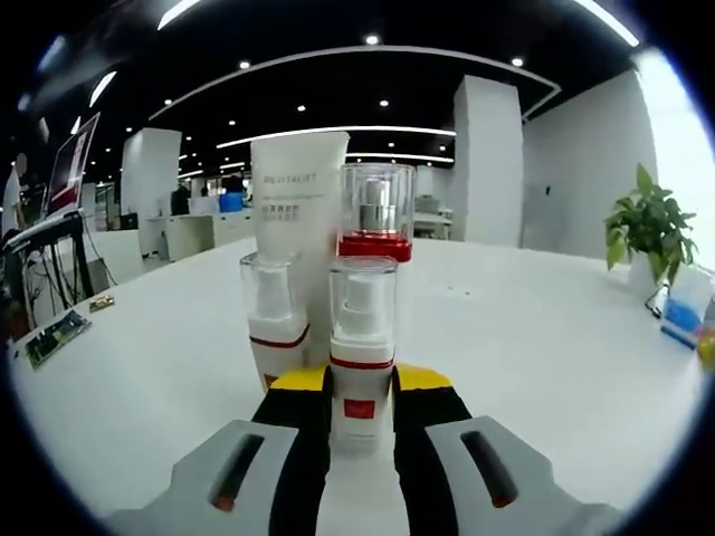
- What's the z-distance of the tall white tube at pixel (293,208) from the camera (mm)? A rough figure will do.
- Roughly 118mm.
- Range to the small pump bottle at pixel (361,346) (mm)? A rough figure will do.
- Roughly 92mm.
- Looking at this photo, what's the depth of the red collar at pixel (377,246) (mm)? A rough figure will do.
- Roughly 113mm.
- Along the viewing direction, how far away is the spot at pixel (501,359) (mm)? A rough figure will do.
- Roughly 201mm.
- How far into the scene is the spot at pixel (399,252), counting from the camera (mm)? A rough figure will do.
- Roughly 113mm.
- How far away from the viewer does the spot at pixel (200,328) sit (mm)? A rough figure will do.
- Roughly 235mm.
- Distance of the spot at pixel (346,359) from camera < 200mm?
- Yes.
- How far is the spot at pixel (366,180) from me, looking through this camera (mm)? A rough figure will do.
- Roughly 112mm.
